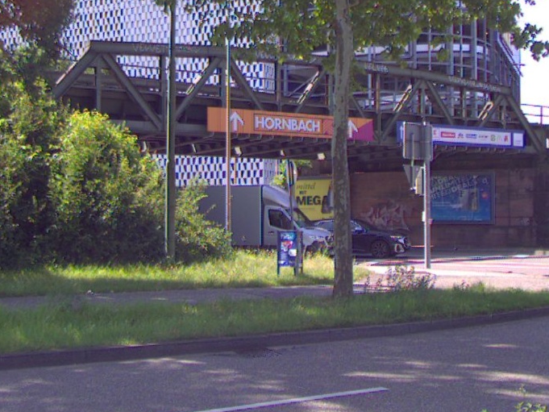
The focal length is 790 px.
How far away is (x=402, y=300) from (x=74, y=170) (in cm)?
1315

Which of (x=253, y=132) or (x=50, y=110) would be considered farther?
(x=253, y=132)

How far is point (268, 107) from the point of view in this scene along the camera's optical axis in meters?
35.6

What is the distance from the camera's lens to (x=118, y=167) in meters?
23.0

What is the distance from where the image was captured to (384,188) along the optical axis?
159 feet

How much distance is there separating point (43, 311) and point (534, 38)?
10.7 metres

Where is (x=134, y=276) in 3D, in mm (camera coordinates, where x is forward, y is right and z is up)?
(17695, -3180, -1513)

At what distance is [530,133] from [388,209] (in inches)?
348

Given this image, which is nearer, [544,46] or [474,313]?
[474,313]

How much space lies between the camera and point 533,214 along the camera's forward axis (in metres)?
45.4

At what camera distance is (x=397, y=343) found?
10.3 m

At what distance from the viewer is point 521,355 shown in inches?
364

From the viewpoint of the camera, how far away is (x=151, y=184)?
26070 millimetres

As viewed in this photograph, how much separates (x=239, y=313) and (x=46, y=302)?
303 cm

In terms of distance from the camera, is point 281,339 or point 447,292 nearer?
point 281,339

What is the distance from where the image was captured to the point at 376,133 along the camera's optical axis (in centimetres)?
3947

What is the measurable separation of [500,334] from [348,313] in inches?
81.0

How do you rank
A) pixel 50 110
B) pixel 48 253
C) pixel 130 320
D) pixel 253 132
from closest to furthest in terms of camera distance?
pixel 130 320, pixel 48 253, pixel 50 110, pixel 253 132

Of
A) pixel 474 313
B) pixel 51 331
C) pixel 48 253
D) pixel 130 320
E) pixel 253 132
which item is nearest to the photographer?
pixel 51 331

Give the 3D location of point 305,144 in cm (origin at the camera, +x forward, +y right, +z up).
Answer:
(4423, 162, 325)

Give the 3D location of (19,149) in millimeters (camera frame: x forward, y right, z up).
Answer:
(22334, -7370, 1555)

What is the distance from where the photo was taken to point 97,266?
1968 centimetres

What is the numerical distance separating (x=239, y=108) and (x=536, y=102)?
19.7 meters
